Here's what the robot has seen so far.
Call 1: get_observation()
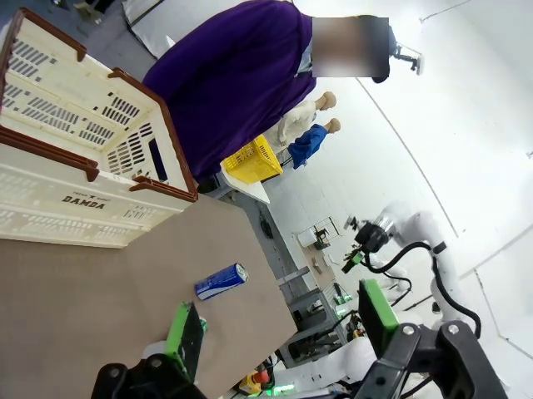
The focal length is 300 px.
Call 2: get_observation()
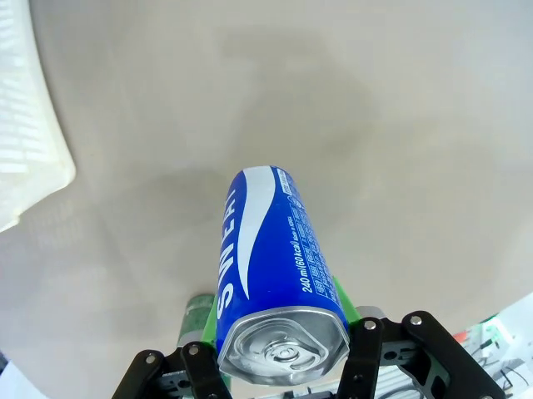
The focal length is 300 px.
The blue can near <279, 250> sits 0.12 m from the camera.
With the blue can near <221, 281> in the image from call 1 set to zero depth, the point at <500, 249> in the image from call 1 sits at 2.34 m.
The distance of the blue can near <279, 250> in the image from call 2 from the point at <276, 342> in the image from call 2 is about 0.04 m.
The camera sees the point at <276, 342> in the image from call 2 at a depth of 0.10 m.
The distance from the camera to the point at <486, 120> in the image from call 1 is 3.05 m.
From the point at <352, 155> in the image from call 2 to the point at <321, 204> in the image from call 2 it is 0.05 m.
